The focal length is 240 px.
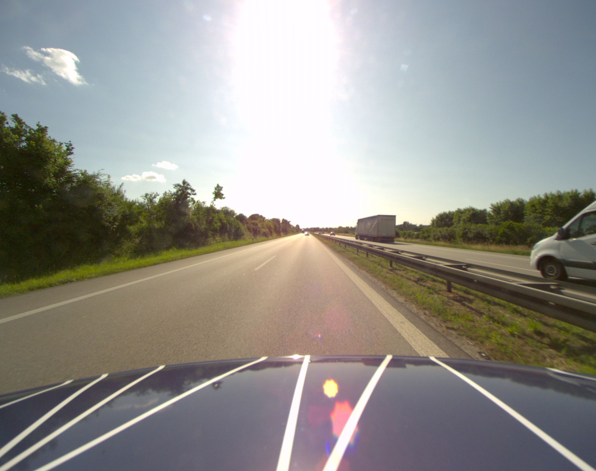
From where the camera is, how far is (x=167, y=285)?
8.45 metres

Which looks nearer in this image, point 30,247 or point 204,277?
point 204,277

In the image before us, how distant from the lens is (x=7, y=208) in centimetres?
1060

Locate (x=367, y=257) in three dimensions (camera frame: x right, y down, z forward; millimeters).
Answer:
(3893, 1216, 13373)

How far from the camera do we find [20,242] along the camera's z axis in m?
11.2

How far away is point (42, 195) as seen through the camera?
1199 cm

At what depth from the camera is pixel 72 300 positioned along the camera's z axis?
22.8 ft

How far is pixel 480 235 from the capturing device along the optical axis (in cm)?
3420

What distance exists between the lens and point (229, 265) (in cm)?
1288

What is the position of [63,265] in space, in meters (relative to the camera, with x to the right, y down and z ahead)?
(-11.63, 1.47, 12.56)

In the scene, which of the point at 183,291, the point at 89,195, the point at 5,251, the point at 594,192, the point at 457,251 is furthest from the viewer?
the point at 594,192

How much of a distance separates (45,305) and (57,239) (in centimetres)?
861

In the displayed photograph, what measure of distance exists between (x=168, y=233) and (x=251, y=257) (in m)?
11.6

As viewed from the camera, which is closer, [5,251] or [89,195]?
[5,251]

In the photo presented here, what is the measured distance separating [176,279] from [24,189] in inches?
329

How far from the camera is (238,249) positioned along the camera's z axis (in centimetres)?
2531

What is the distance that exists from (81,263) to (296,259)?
1156cm

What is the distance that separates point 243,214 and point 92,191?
46984 millimetres

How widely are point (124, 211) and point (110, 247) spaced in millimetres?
2623

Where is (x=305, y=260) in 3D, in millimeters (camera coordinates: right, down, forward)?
(455, 1432, 13945)

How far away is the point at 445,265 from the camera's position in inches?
425

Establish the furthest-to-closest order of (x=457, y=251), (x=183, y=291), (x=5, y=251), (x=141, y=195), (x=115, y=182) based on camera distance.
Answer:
(x=141, y=195), (x=457, y=251), (x=115, y=182), (x=5, y=251), (x=183, y=291)

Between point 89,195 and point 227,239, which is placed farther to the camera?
point 227,239
